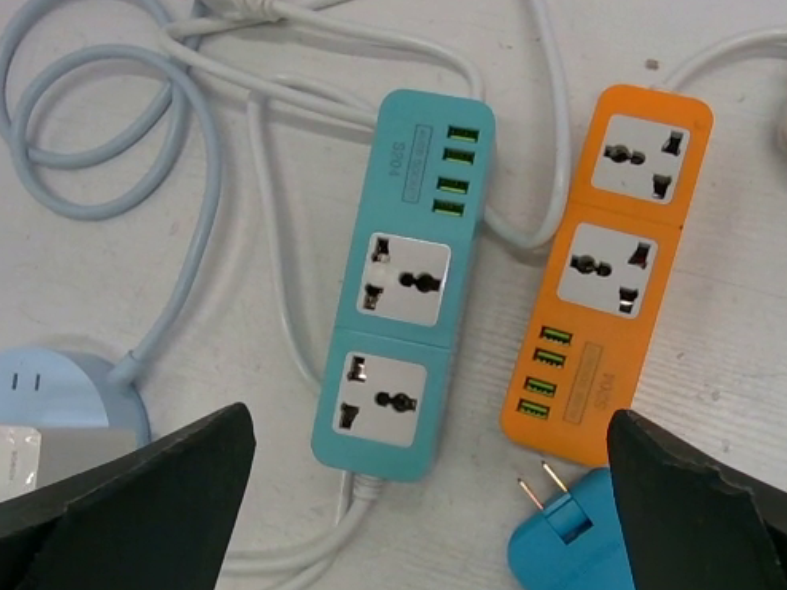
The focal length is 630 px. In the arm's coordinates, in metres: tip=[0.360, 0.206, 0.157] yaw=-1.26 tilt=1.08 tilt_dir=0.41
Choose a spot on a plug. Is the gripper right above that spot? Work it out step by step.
Plug: pixel (566, 554)
Spot straight below the gripper: (496, 448)
Gap right in the picture ≈ 0.031 m
Gap up in the picture ≈ -0.044 m
Picture right, in the arm's axes = (cos(yaw), sin(yaw)) = (cos(-1.26), sin(-1.26)) = (0.306, -0.952)
Picture up, in the arm's axes = (-sin(yaw), cos(yaw)) = (0.952, 0.306)
Move = gap right · picture right + gap up · picture up = 0.031 · (0.306, -0.952) + (-0.044) · (0.952, 0.306) = (-0.032, -0.043) m
Goal = tip + move = (0.360, 0.206) + (-0.032, -0.043) = (0.328, 0.163) m
Distance to move = √((-0.032)² + (-0.043)²) = 0.054 m
Lined up (within 0.02 m)? 0.054 ≥ 0.02, so no
